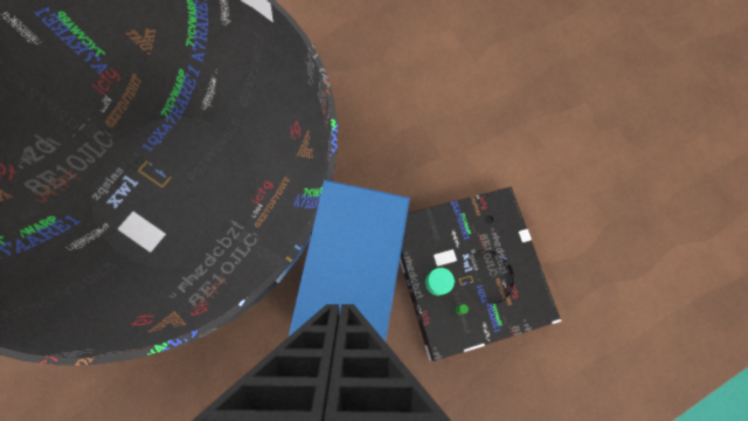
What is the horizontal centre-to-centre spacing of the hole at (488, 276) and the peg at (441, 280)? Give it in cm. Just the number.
4
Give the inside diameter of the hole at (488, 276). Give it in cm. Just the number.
4
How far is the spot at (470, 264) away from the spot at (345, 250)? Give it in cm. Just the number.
18
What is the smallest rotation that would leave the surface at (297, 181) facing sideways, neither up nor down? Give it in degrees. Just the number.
39
